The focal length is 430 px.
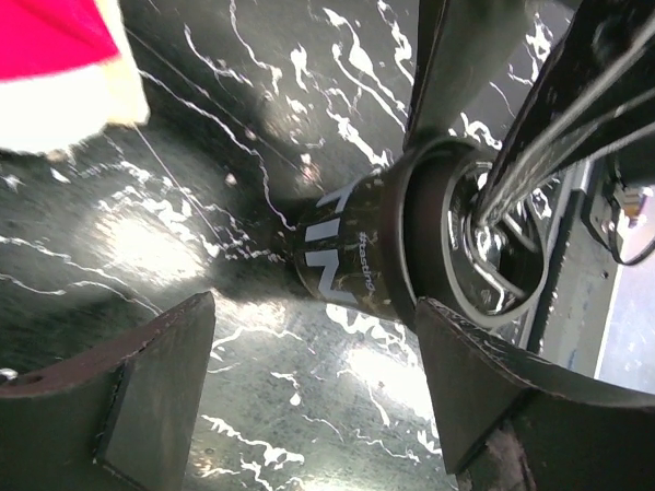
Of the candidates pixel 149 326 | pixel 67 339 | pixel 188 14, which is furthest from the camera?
pixel 188 14

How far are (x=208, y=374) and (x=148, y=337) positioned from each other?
11.8 cm

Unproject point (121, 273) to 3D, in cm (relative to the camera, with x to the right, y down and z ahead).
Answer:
(-9.1, 1.3, 18.6)

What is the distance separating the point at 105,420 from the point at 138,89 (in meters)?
0.16

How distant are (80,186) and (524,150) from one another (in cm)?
17.1

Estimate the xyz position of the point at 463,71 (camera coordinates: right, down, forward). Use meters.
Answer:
(0.052, -0.066, 0.164)

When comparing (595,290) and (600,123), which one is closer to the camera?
(600,123)

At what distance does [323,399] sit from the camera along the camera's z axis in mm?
250

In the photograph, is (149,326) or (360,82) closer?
(149,326)

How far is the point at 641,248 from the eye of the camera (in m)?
0.55

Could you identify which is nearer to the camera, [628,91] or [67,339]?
[628,91]

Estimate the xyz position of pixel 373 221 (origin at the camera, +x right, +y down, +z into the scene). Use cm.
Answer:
(1.8, -0.9, 16.5)

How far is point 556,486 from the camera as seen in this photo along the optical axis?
6.6cm

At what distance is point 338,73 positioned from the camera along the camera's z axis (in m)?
0.26

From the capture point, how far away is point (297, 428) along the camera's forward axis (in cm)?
23.9

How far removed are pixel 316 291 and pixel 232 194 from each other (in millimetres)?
66

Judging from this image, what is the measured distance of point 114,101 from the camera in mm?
177

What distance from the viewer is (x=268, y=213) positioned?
0.23 m

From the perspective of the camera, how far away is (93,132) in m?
0.17

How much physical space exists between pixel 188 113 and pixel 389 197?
4.41 inches

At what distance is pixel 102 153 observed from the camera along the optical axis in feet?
0.60

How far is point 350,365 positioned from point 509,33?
19.3 cm

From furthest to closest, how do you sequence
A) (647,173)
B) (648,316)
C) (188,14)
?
(648,316) → (647,173) → (188,14)
